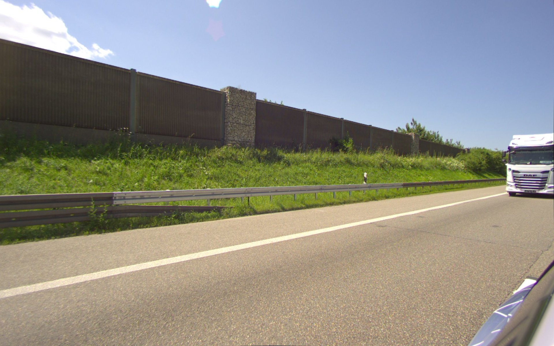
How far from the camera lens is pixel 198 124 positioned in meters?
15.6

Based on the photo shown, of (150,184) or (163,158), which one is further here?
(163,158)

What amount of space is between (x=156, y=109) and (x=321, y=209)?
30.3 ft

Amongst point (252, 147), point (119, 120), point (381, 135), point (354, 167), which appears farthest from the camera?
point (381, 135)

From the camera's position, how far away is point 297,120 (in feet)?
68.9

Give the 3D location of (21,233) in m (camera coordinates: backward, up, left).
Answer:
(-5.95, -1.27, 5.24)

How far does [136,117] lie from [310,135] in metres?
12.7

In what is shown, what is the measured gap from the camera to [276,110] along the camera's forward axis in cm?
1953

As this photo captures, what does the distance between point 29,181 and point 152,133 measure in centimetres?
577

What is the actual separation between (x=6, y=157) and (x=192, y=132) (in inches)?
302

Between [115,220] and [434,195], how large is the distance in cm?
1712

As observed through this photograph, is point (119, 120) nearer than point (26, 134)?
No

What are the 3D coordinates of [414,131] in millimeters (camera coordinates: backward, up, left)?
(-35249, 4464, -17378)

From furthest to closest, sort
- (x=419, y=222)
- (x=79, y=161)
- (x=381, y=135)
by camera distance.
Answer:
(x=381, y=135) → (x=79, y=161) → (x=419, y=222)

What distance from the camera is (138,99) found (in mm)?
13487

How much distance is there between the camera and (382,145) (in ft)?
98.1

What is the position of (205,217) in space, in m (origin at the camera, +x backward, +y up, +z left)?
(-8.45, -1.37, 1.99)

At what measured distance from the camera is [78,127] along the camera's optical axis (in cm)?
1185

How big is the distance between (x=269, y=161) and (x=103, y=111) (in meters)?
8.57

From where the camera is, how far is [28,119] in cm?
1076

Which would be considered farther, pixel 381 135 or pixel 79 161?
pixel 381 135

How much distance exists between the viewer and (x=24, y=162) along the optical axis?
9.29 metres

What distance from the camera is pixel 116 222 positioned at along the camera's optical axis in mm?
7073
